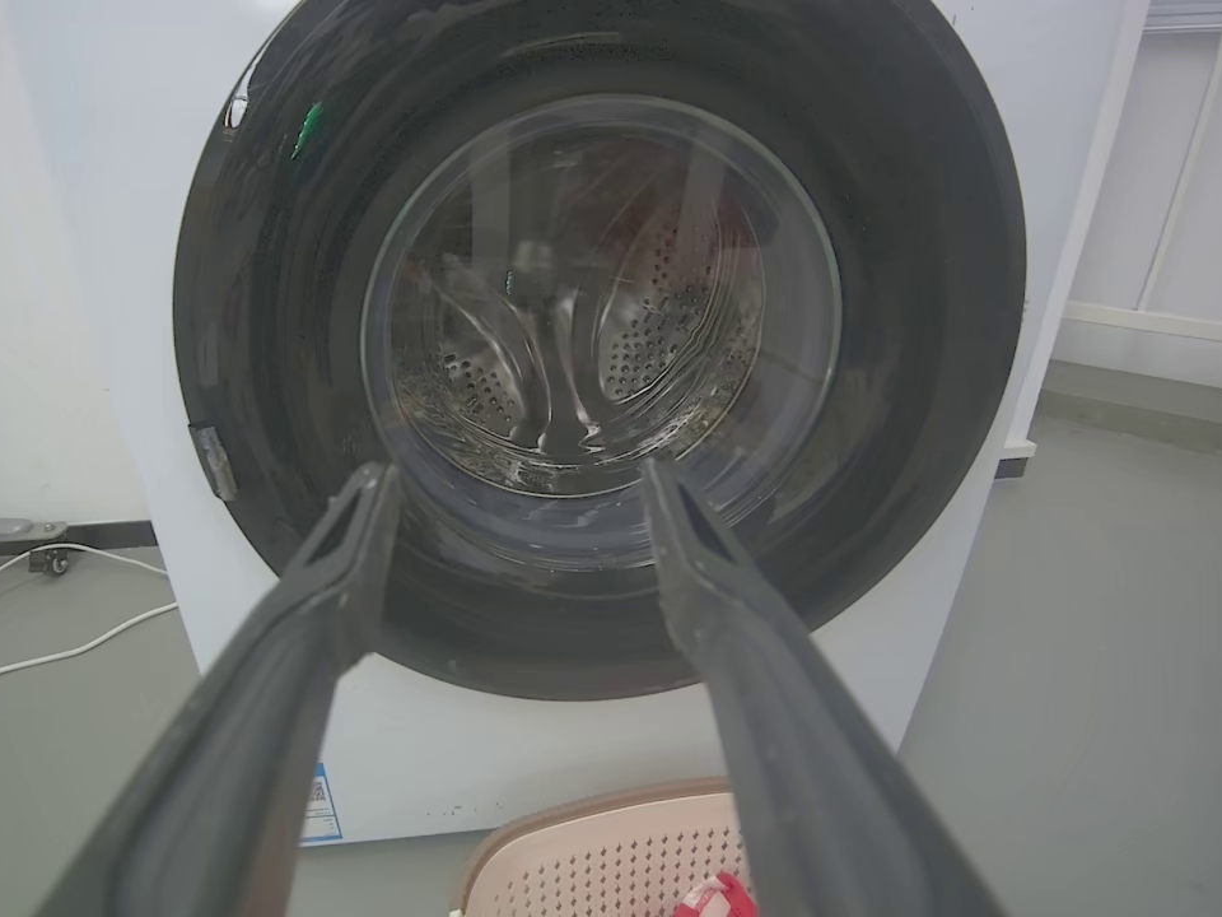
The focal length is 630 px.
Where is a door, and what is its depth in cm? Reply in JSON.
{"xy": [905, 320], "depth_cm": 37.3}
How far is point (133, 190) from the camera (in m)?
0.33
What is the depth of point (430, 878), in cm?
56.8
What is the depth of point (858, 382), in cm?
39.7
